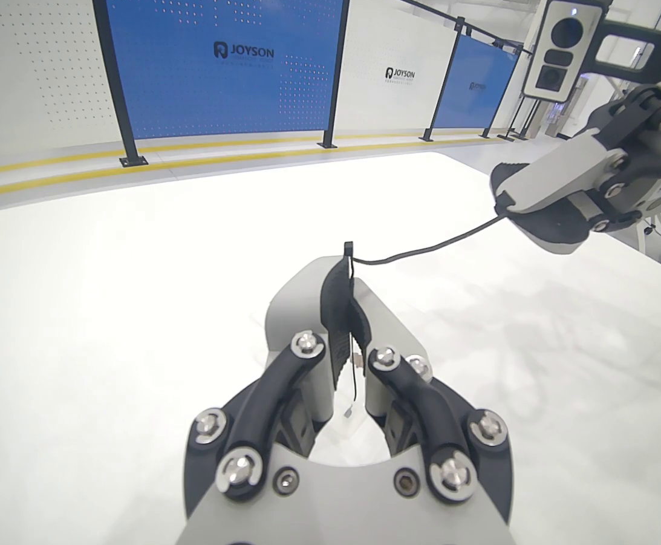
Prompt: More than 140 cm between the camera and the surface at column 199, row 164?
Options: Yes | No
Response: Yes

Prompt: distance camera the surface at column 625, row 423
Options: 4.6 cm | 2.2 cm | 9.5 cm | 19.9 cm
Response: 19.9 cm

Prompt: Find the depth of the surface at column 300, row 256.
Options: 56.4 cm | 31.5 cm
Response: 31.5 cm

